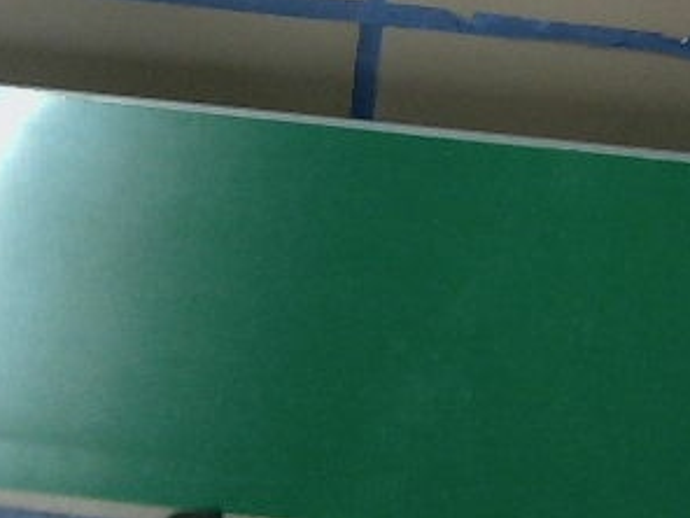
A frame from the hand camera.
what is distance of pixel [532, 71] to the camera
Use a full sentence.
The range from the camera to pixel [532, 71] is 445 mm.
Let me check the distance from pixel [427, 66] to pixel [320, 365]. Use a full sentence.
The estimated distance from pixel [320, 365] to pixel [427, 66] is 134 mm.
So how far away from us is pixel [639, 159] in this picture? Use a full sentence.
As far as I can tell, pixel [639, 159] is 375 mm from the camera.
